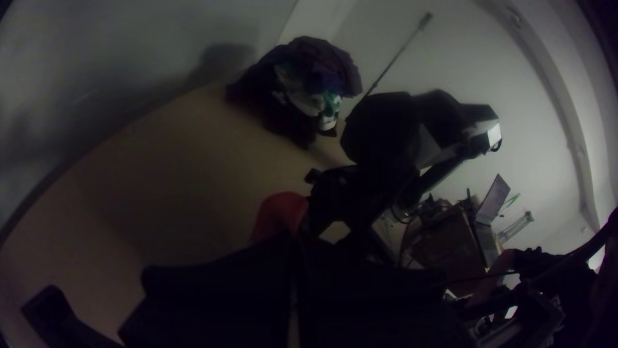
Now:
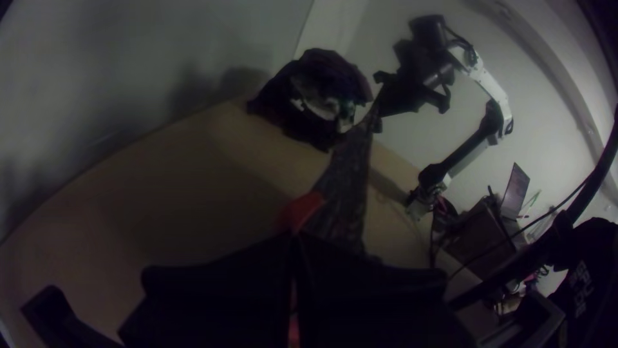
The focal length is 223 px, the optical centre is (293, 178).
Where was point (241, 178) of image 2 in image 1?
[215, 183]
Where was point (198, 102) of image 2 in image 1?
[176, 82]
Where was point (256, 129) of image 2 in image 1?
[234, 120]
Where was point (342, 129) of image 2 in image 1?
[325, 127]
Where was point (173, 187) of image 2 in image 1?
[147, 194]
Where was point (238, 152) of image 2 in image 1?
[213, 150]
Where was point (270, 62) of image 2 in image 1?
[256, 37]
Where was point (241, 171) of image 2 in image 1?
[216, 173]
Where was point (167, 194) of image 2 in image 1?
[141, 203]
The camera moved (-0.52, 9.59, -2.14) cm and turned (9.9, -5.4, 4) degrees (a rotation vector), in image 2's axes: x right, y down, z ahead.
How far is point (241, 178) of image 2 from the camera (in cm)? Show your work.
Match in image 1: (215, 183)
Lens distortion: small
Without the rotation = (215, 183) rotated by (-9.9, 5.4, -4) degrees = (238, 226)
Disparity in y = 226 - 178 = 48 px
Pixels from centre = 226 - 178 = 48 px
Depth = (focal length * move down - pixels from centre * move ahead) / disparity = (223 * 9.59 - 48 * (-2.14)) / 48 = (2138.57 - (-102.72)) / 48 = 2241.29 / 48 = 46.7 cm
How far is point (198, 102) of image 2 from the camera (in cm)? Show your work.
Match in image 1: (176, 82)
Lens distortion: too large to triangulate
Depth: about 72.9 cm
